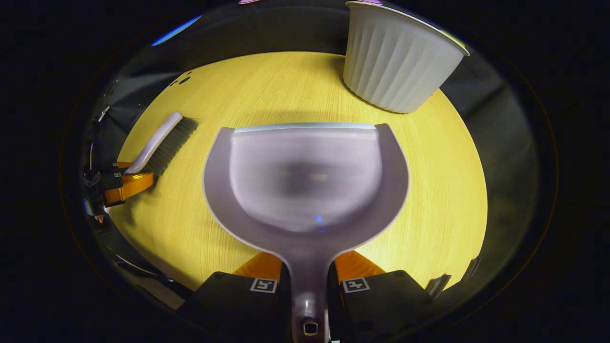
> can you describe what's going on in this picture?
a black and orange gripper is holding a pale purple dustpan by its handle over a light wood surface. on the left, another black and orange gripper is at the handle of a small brush with dark bristles. a light-colored ribbed bin sits toward the back right.
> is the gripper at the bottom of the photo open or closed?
closed around a handle
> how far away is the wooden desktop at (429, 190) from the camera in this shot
177 mm
